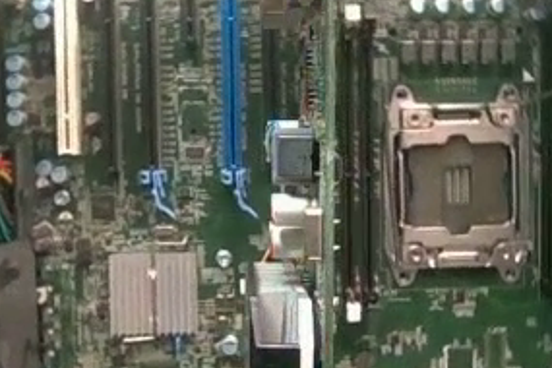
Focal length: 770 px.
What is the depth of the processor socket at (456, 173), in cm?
39.7
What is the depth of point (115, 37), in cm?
38.1
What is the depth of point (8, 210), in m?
0.366
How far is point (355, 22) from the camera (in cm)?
37.6
